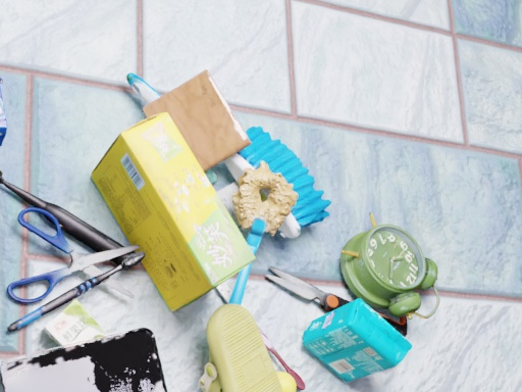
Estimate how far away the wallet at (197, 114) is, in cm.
120.8
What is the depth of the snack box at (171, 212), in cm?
114.2
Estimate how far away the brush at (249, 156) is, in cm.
124.9
